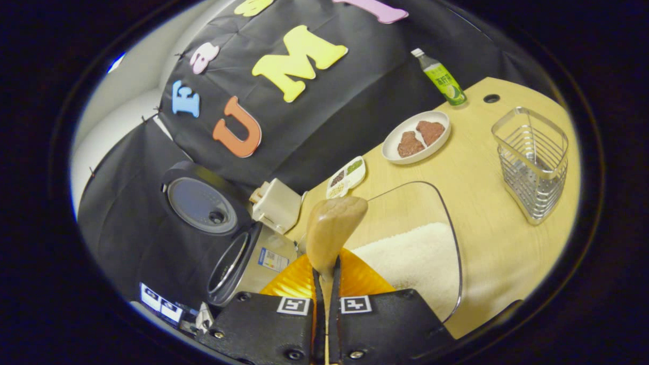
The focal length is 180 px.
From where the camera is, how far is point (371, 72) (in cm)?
47.4

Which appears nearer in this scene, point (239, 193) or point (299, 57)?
point (239, 193)

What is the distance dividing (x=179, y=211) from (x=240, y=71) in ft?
2.28

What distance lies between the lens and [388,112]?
1.821 ft

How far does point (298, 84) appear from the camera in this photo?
0.56m

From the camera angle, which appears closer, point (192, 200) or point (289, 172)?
point (192, 200)

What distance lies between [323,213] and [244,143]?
820 millimetres

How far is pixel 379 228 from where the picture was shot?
320 millimetres

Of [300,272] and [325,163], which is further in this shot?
[325,163]

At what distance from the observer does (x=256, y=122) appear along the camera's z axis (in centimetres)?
68.8

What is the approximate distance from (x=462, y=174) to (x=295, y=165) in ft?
2.19

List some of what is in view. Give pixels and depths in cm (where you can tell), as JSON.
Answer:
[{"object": "meat plate", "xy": [416, 136], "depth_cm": 42.8}, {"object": "rice container", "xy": [412, 253]}, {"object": "table", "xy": [489, 200]}, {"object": "green bottle", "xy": [440, 77], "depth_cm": 26.9}, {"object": "rice cooker", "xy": [244, 264]}]

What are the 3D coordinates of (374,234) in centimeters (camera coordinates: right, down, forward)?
(10.1, 11.7, 31.6)

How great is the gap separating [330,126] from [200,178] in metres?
0.52

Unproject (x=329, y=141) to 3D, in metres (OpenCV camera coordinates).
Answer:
(0.021, -0.191, 0.677)

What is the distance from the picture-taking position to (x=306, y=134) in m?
0.68

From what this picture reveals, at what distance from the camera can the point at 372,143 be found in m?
0.65

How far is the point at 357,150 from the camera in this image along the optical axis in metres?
0.68
